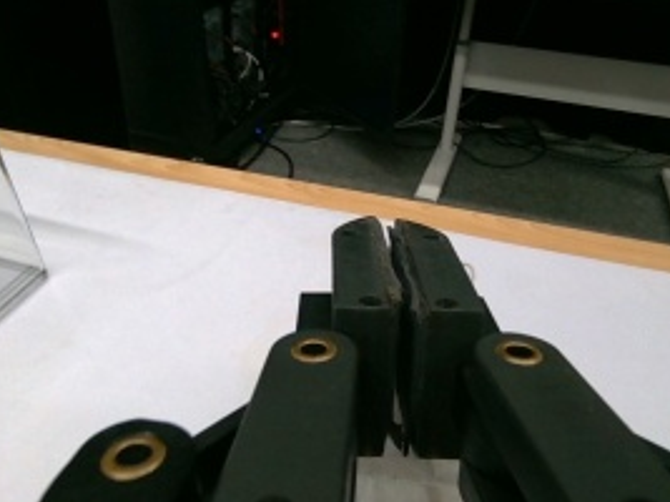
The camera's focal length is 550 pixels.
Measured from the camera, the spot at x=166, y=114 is 5 ft away.
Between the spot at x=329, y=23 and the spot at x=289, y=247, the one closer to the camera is the spot at x=289, y=247.
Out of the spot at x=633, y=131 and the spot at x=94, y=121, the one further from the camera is the spot at x=633, y=131.
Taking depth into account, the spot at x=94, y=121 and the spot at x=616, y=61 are 5 ft apart.
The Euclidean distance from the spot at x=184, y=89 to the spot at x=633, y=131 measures 5 ft.
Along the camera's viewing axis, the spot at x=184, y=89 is 5 ft out.
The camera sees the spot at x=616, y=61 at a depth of 5 ft.
